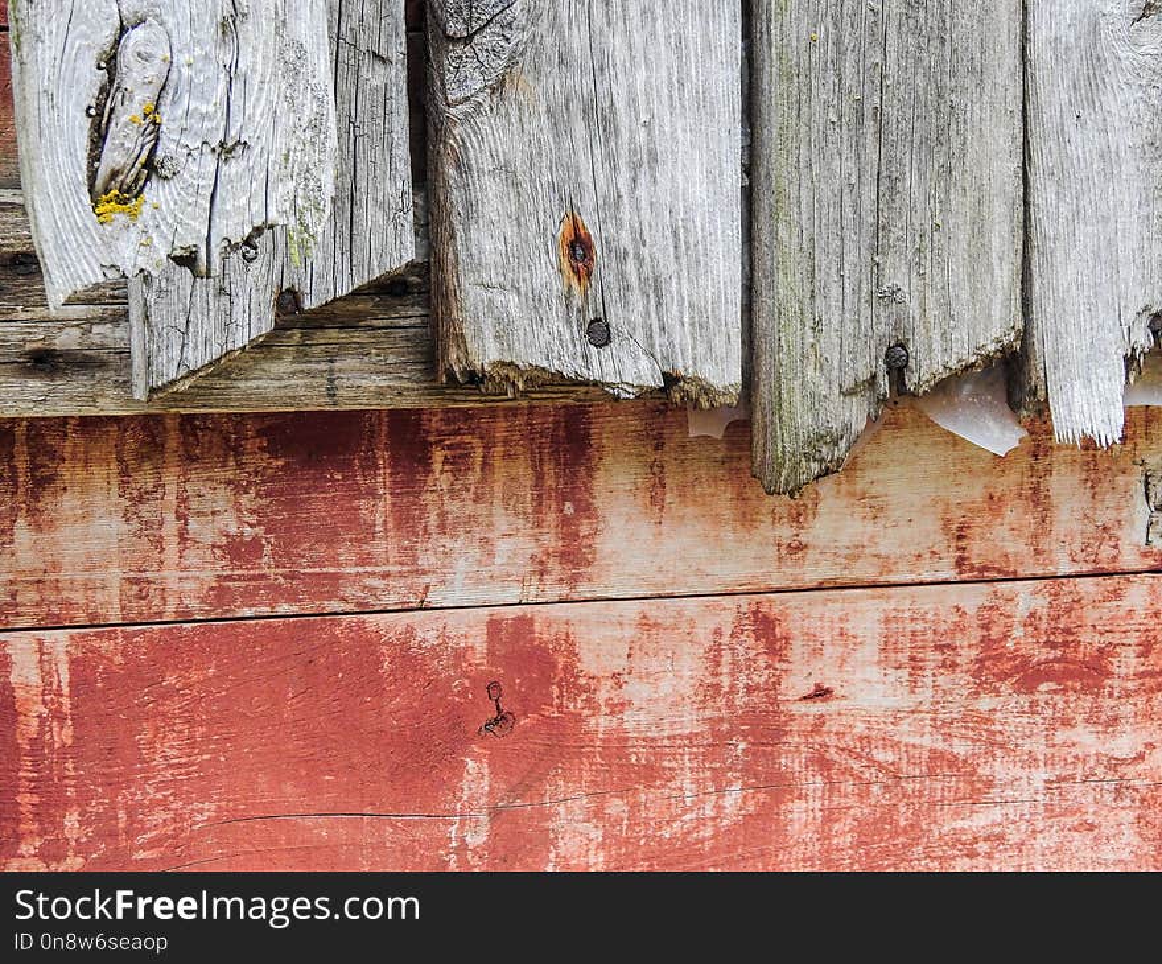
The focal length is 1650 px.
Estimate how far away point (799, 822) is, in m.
0.901
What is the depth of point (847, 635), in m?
0.886
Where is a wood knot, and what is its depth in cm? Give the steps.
Location: (576, 252)
Opposite edges: (572, 211), (581, 293)
Size in pixels = sqrt((581 - 572)**2 + (293 - 211)**2) = 82 px
Physical size ~ 3.6 cm
Distance from the camera = focal length * physical size / size in pixels = 1650 * 3.6 / 82 = 72.4 cm
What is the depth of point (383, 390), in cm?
75.3
